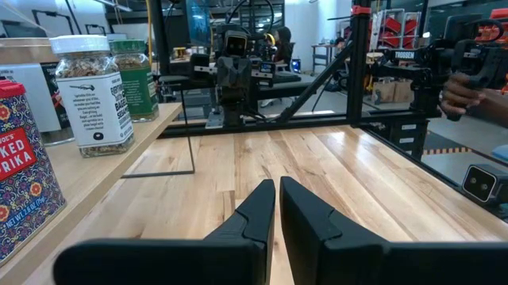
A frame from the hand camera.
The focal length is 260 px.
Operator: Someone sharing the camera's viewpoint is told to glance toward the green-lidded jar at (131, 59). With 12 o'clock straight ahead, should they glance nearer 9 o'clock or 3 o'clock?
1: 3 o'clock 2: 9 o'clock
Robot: 2: 9 o'clock
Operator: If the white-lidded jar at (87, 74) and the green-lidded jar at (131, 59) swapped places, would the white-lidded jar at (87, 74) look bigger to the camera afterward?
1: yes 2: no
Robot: 2: no
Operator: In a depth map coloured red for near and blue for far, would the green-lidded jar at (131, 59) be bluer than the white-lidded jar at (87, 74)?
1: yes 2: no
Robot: 1: yes
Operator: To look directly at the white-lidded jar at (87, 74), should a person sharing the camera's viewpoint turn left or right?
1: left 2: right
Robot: 1: left
